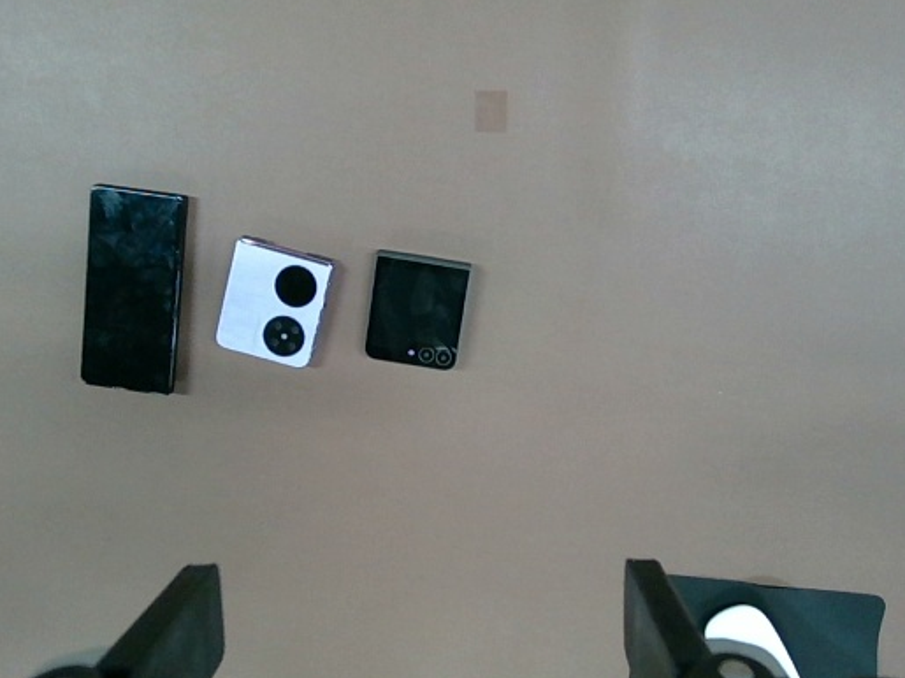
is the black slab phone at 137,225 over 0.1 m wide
no
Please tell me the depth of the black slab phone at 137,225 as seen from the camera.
0.510 m from the camera.
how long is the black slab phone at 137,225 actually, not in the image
About 0.153 m, I think.
